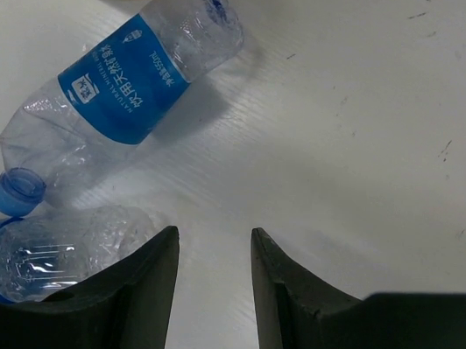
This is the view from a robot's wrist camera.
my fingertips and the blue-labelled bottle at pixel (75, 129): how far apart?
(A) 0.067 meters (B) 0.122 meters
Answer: B
